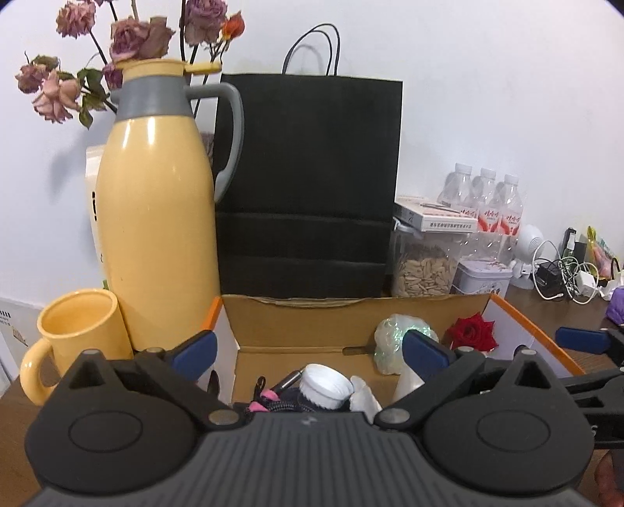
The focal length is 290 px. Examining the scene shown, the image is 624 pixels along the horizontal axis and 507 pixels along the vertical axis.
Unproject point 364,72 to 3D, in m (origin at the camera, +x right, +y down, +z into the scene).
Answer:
(0.094, -0.323, 0.422)

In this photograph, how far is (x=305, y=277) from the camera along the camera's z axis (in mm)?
424

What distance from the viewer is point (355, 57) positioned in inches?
16.15

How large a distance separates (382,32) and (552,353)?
544 mm

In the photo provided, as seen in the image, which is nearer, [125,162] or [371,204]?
[125,162]

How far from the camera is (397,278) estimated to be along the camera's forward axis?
429 mm

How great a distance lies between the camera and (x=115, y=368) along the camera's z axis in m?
0.077

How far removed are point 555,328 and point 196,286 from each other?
0.550 metres

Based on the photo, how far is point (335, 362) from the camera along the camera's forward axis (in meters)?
0.300

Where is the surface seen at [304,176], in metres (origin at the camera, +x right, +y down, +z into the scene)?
(-0.007, -0.113, 0.383)

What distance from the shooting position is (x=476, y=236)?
1.583 feet

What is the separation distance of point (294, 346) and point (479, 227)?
40.4 cm

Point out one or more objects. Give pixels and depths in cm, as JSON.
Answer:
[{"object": "black paper bag", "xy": [308, 183], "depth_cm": 38.6}, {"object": "orange-edged cardboard box", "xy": [351, 302], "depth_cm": 29.4}, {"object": "white ribbed cap", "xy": [326, 386], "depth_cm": 19.3}, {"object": "yellow thermos", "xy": [156, 218], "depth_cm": 24.3}, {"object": "yellow mug", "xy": [74, 343], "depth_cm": 18.4}]

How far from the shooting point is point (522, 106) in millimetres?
435

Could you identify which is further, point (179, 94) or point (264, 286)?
point (264, 286)

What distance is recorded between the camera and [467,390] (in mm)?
76

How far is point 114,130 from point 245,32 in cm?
32.2

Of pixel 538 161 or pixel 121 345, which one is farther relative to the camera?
pixel 538 161
